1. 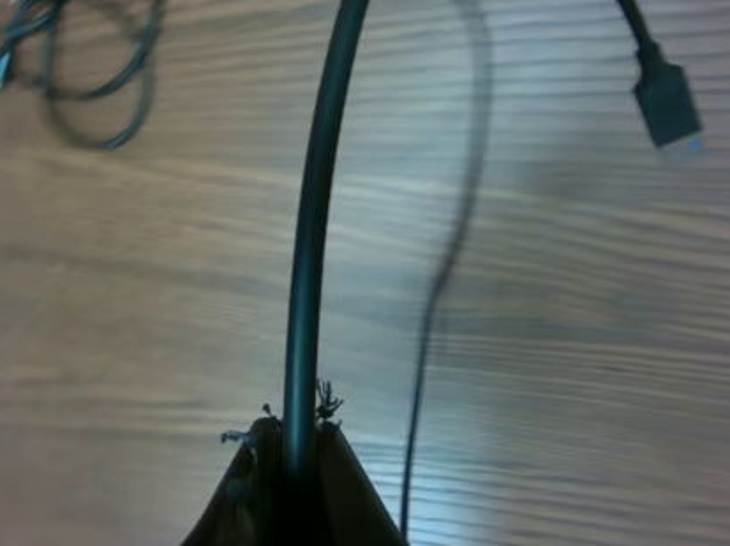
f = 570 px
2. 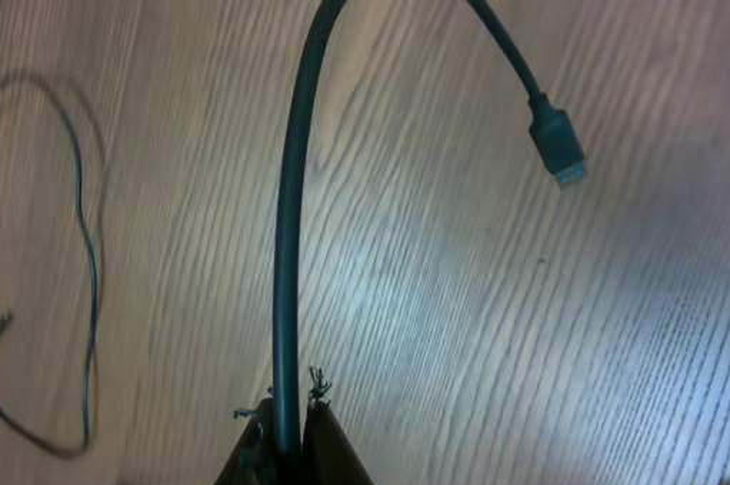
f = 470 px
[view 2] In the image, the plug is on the right.
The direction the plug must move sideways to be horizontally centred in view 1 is left.
